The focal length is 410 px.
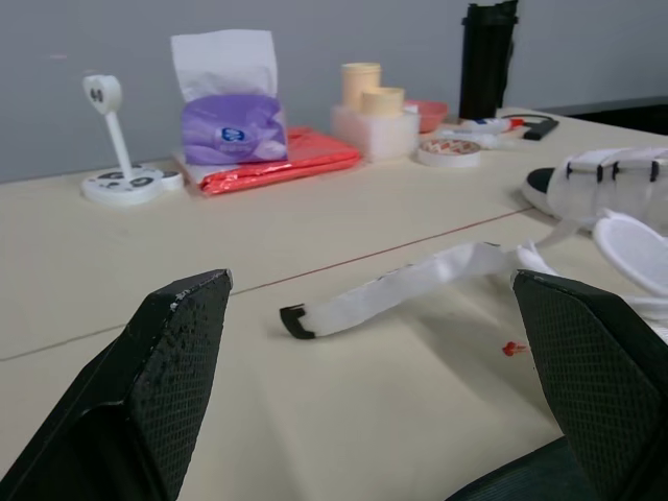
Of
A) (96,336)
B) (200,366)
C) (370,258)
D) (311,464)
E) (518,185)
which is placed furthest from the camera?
(518,185)

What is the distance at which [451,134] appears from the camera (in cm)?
58.0

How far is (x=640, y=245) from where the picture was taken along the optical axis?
21.5 cm

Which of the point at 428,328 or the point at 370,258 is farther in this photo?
the point at 370,258

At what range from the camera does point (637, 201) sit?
1.058 ft

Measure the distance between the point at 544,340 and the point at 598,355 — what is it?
20mm

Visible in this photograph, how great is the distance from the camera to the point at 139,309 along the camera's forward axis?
70mm

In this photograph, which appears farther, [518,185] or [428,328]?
[518,185]

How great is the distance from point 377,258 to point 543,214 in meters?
0.188

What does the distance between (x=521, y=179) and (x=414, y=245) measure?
0.222 meters

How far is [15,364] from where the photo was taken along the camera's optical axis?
0.215 m

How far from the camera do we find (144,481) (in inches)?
2.32

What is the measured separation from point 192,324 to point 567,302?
71 mm

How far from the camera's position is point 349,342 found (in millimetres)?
231

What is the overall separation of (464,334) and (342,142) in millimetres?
424

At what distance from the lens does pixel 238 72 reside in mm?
491

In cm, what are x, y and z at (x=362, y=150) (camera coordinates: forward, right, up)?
(56.2, 3.4, 13.9)

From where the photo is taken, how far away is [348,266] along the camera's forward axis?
30.4 centimetres

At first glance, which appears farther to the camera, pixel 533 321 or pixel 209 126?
pixel 209 126

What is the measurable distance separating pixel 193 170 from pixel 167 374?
1.482ft

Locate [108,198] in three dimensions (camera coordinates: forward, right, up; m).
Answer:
(0.442, -0.252, 0.058)

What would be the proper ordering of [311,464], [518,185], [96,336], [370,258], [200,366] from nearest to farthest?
[200,366] < [311,464] < [96,336] < [370,258] < [518,185]

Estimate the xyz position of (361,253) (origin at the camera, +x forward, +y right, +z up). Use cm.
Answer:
(32.0, 1.9, -0.1)
